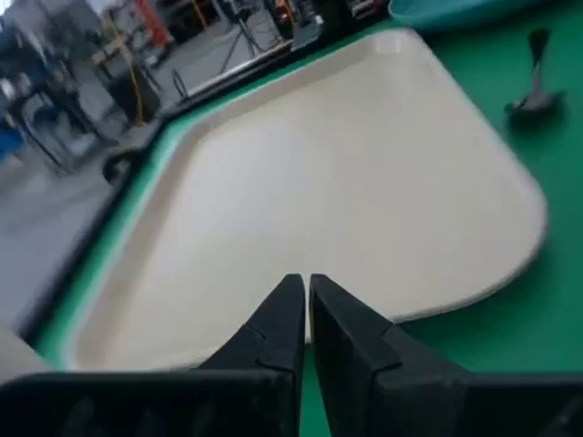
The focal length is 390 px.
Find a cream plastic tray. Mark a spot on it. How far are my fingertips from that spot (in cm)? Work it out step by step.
Where the fingertips would meet: pixel (307, 290), depth ~ 11.0 cm
Cream plastic tray: pixel (349, 177), depth ~ 32.2 cm
Forward = object depth - fingertip depth = 32.2 - 11.0 = 21.2 cm
Right of the fingertips ~ 5.4 cm
Down from the fingertips ~ -5.5 cm
Straight-line distance = sqrt(forward**2 + right**2 + down**2) = sqrt(21.2**2 + 5.4**2 + (-5.5)**2) = 22.6 cm
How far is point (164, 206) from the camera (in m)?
0.461
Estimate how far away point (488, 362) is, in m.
0.179
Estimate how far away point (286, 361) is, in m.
0.061
